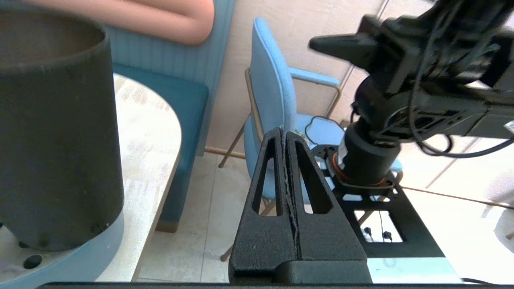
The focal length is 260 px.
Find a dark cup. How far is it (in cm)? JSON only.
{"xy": [56, 140], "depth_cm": 11.1}
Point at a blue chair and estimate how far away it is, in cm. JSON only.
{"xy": [277, 100], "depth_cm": 61.8}
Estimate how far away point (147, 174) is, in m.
0.274
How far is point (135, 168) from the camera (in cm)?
27.6
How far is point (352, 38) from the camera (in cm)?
29.0
